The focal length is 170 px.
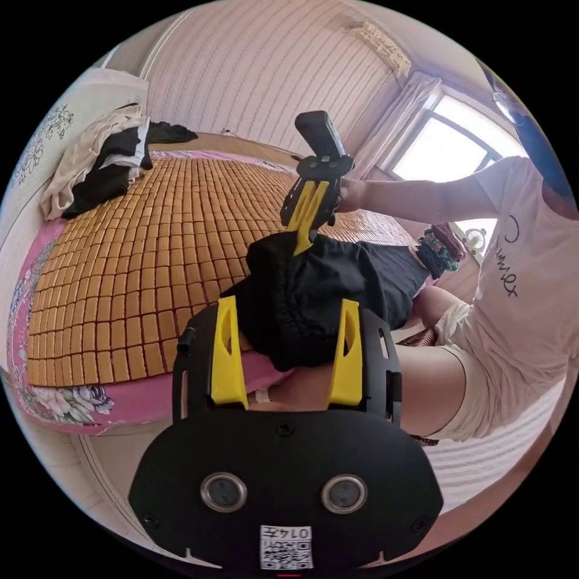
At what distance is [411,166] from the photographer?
1.69 m

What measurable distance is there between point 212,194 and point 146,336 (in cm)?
43.9

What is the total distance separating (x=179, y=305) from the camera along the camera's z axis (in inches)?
8.72

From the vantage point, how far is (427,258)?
40.47 inches

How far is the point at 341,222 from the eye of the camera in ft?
2.30

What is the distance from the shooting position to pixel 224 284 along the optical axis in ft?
0.91

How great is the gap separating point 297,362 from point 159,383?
0.622 feet

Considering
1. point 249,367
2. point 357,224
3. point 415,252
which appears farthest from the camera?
point 415,252

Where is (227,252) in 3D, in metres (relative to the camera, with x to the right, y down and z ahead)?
(-0.126, -0.085, 0.318)

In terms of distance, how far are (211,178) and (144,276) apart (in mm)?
478

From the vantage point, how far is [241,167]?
25.73 inches

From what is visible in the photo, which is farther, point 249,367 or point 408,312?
point 408,312

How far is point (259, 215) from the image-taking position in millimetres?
449

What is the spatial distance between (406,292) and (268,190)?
64.2 centimetres

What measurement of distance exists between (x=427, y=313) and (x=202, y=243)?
3.008 feet

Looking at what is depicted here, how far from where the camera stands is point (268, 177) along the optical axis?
0.70 meters

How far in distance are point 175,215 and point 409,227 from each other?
2.50m

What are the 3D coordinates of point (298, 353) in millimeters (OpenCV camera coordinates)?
(10, 79, 223)

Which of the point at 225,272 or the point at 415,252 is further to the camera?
the point at 415,252

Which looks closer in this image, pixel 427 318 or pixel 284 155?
pixel 427 318

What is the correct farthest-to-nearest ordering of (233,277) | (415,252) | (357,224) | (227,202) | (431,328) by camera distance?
(415,252), (357,224), (431,328), (227,202), (233,277)

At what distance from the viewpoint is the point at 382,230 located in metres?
0.99

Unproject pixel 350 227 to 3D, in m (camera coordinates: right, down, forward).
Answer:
(0.277, -0.318, 0.728)
